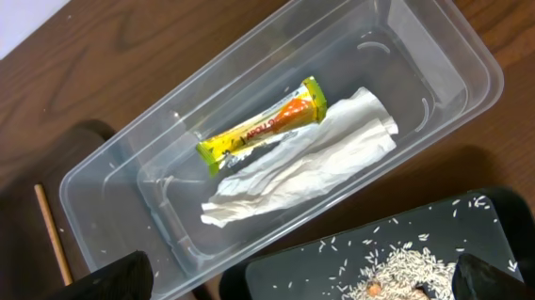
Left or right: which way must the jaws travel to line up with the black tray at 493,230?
Right, I think.

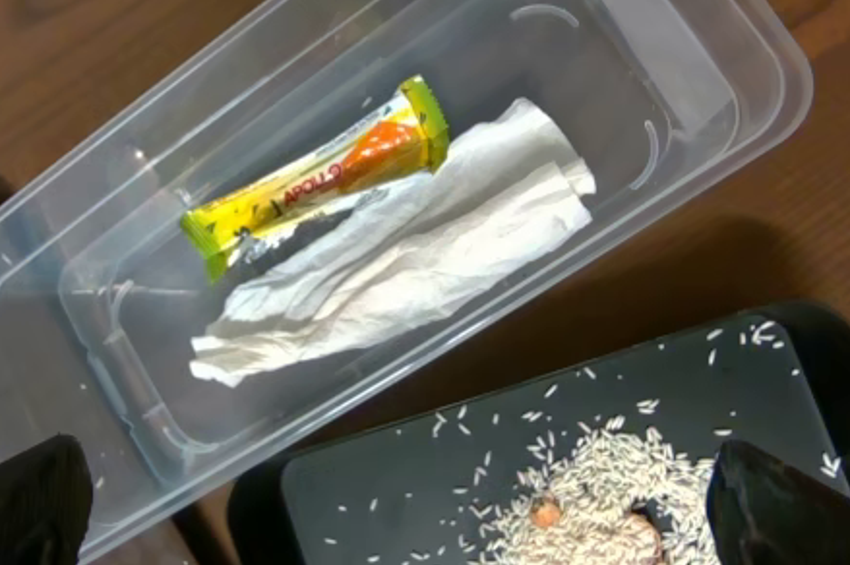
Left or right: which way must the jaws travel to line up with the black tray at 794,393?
Right, I think.

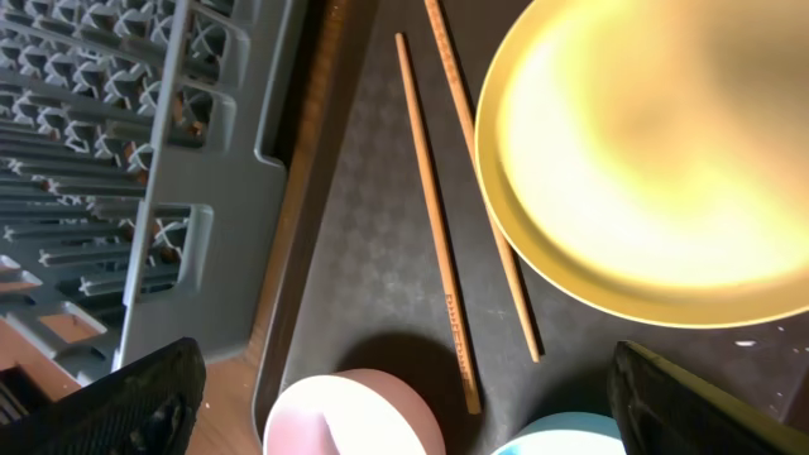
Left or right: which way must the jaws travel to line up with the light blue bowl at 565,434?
Right, I think.

